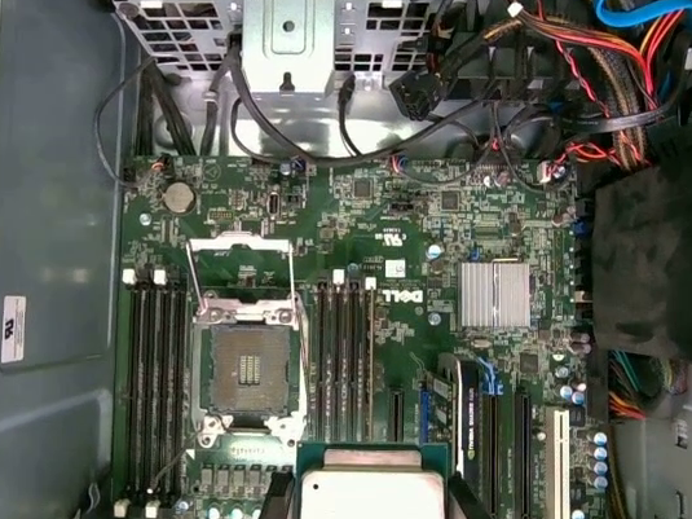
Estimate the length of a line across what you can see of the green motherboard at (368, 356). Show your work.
Physical size ≈ 30.8 cm
Opposite edges: (118, 349), (585, 363)
Size in pixels = √((585 − 118)² + (363 − 349)²) = 467 px
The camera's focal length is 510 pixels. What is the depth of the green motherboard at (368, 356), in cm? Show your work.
Distance from the camera = focal length × physical size ÷ size in pixels = 510 × 30.8 ÷ 467 = 33.6 cm
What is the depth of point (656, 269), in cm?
25.3
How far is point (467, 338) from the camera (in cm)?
33.6
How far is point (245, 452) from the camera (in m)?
0.335
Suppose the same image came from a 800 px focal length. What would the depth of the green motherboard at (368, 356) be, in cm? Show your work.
Distance from the camera = focal length × physical size ÷ size in pixels = 800 × 30.8 ÷ 467 = 52.8 cm
